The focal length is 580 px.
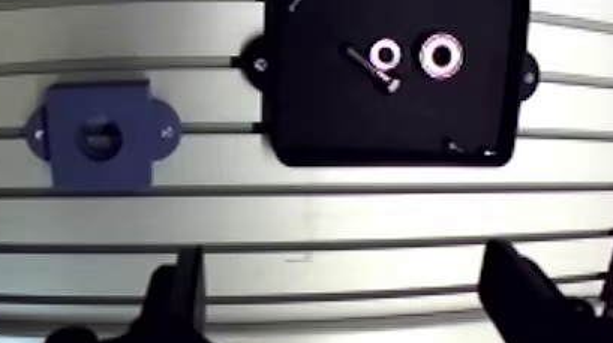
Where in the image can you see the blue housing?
(99, 137)

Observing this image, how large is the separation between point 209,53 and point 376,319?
0.913ft

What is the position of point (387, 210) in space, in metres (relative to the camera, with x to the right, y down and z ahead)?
(0.067, 0.032, 0.476)

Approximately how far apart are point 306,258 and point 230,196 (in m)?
0.085

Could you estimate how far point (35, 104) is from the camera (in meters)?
0.398

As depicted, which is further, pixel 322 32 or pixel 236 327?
pixel 236 327

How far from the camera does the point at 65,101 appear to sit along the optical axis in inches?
14.90

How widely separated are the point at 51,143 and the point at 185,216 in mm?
121

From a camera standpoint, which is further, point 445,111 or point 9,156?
point 445,111

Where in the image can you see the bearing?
(439, 56)

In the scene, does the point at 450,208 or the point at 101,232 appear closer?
the point at 101,232

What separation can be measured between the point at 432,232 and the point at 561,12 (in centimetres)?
22.3

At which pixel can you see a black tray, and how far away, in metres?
[391,152], 0.456 metres

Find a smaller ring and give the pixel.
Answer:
(384, 53)

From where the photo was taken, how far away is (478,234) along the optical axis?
501mm

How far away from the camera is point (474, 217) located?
49.4 cm

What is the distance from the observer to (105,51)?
0.395 metres

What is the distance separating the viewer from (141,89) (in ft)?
1.269

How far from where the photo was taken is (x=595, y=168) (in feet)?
1.647

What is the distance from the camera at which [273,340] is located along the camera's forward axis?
1.606ft

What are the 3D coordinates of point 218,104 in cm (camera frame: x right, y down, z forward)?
(-6.5, -5.0, 42.4)
